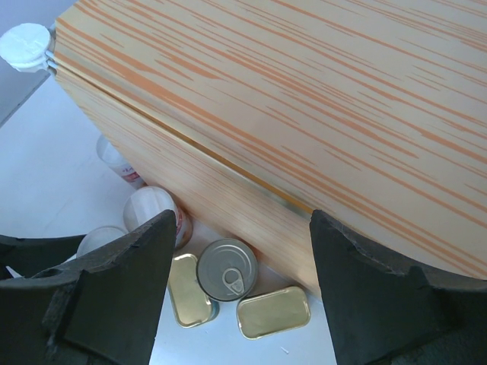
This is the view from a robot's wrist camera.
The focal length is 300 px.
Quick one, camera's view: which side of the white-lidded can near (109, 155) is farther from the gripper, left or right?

left

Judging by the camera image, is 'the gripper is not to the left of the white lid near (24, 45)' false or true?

true

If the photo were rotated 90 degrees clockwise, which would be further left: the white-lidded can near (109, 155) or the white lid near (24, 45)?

the white-lidded can

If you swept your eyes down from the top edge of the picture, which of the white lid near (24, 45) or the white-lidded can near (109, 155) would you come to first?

the white lid

